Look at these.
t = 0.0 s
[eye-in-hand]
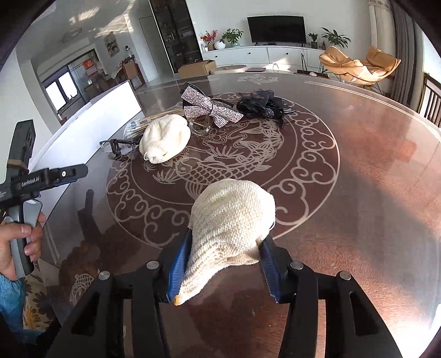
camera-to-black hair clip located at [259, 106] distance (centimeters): 20.9
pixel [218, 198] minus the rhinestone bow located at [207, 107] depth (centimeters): -8.9
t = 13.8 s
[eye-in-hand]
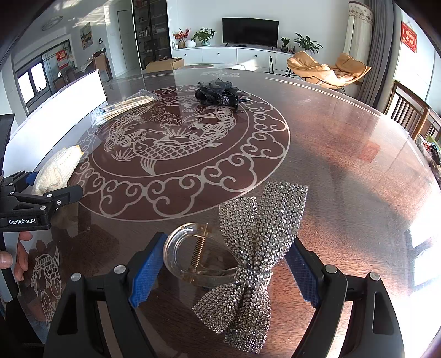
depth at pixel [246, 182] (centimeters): 15.1
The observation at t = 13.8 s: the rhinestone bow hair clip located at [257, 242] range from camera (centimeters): 7.2
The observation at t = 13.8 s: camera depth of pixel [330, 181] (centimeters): 15.1
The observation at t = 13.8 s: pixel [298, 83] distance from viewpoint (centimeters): 35.8
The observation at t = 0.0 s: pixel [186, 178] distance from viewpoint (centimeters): 18.7
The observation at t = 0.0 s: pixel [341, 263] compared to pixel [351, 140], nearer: pixel [341, 263]
